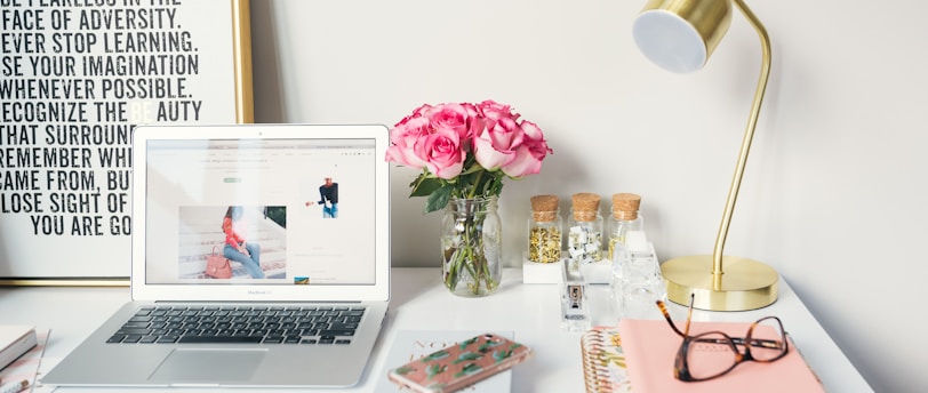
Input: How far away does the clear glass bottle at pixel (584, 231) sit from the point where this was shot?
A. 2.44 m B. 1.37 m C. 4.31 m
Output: B.
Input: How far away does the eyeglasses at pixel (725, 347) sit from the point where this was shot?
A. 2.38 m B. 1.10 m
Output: B.
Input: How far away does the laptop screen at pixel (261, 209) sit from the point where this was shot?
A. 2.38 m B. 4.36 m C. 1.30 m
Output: C.
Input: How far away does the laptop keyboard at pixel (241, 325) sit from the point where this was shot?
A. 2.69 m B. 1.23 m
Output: B.
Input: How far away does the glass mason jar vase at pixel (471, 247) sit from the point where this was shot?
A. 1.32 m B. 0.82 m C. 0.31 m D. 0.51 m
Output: A.
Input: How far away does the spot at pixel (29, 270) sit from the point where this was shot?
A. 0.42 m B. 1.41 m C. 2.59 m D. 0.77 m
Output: B.
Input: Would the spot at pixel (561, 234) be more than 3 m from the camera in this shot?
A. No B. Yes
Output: A.
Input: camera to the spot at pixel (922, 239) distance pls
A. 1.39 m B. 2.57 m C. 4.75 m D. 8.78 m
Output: A.
